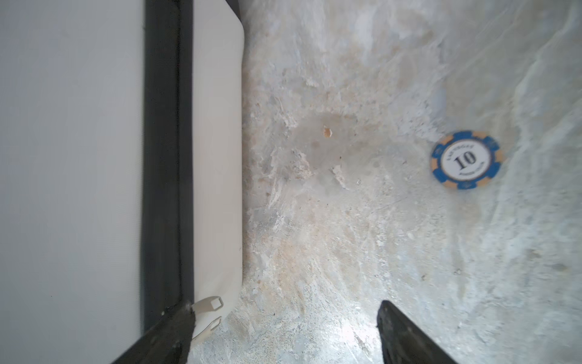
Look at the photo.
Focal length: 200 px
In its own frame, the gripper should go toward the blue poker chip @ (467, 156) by 14 cm right and 4 cm up.
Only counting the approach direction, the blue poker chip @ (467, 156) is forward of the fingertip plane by 8 cm.
